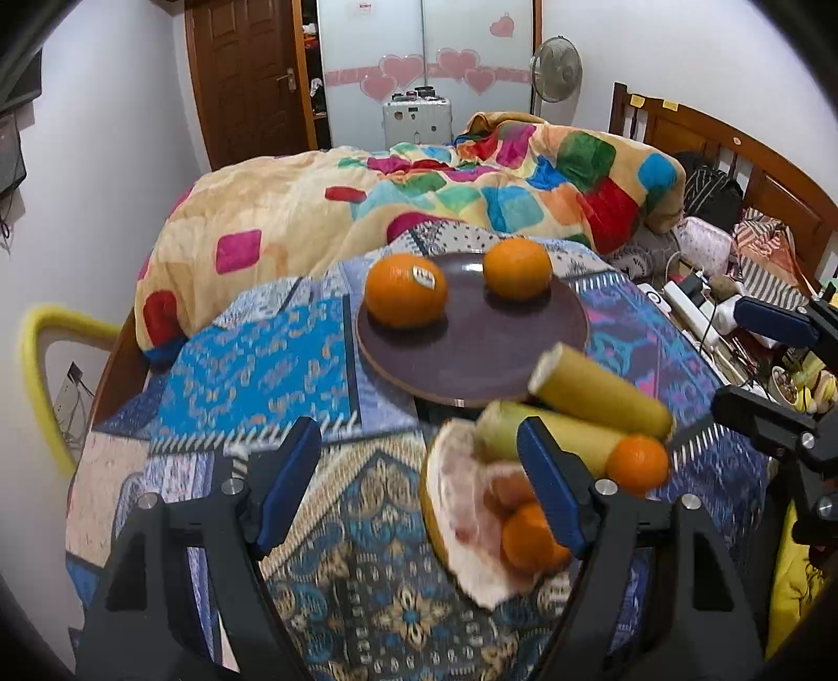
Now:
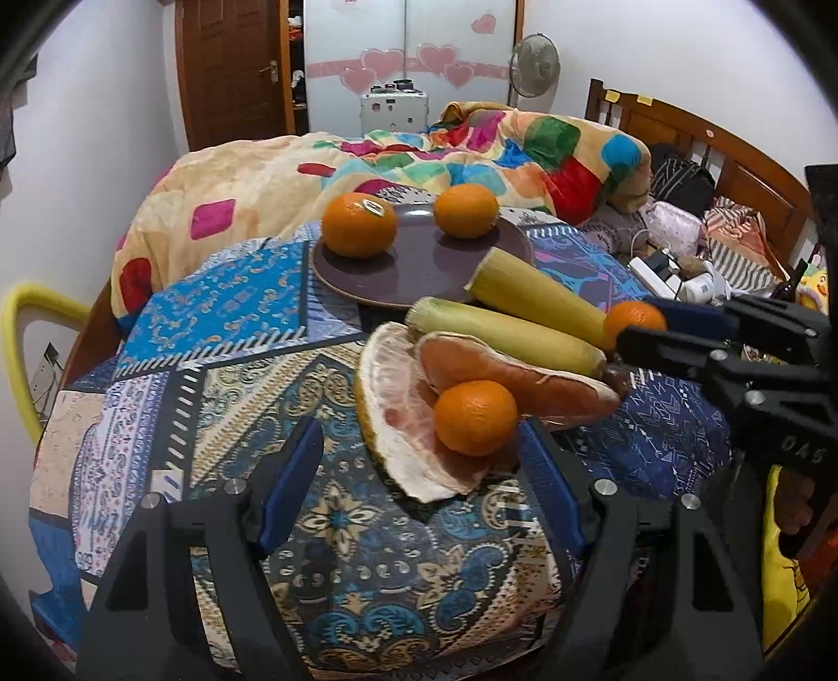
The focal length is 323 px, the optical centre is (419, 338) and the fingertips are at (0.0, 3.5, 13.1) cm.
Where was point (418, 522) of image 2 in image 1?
[482, 615]
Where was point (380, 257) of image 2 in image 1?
[431, 328]
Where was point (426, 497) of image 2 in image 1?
[491, 601]
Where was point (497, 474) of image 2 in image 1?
[551, 571]
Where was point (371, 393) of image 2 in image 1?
[441, 511]
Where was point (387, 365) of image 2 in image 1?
[454, 477]
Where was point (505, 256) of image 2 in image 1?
[572, 358]
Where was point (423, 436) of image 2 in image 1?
[491, 548]
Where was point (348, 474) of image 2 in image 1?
[417, 577]
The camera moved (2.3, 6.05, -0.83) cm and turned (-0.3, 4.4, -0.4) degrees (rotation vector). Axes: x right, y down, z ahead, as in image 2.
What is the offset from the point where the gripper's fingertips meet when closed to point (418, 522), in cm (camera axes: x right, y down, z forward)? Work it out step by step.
In image 1: (482, 615)
Lens distortion: too large to triangulate
Depth by eye ≈ 12.9 cm
Right of the camera ≈ -0.1 cm
Down from the camera ≈ 8.3 cm
Offset = (right, down, depth) - fingertips = (-0.1, 8.3, 12.9) - (0.0, 3.5, 13.1) = (-0.1, 4.8, -0.2) cm
Between the fingers? no
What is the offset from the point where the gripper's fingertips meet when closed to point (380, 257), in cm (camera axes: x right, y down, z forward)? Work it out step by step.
In image 1: (431, 328)
Lens distortion: small
Corrected for the turn = (431, 328) rotated by (0.3, -4.4, 0.4) degrees = (406, 326)
Disparity in y = 326 - 257 = 69 px
Pixels from centre = 326 - 338 = -12 px
Depth = (focal length × move down - pixels from centre × move ahead) / disparity = (323 × 6.05 - (-12) × (-0.83)) / 69 = (1954.15 - 9.96) / 69 = 1944.19 / 69 = 28.2 cm
Right of the camera ≈ -3.5 cm
Down from the camera ≈ -7.2 cm
Offset = (right, down, depth) - fingertips = (-3.5, -7.2, 28.2) - (0.0, 3.5, 13.1) = (-3.5, -10.7, 15.1) cm
Between the fingers? no
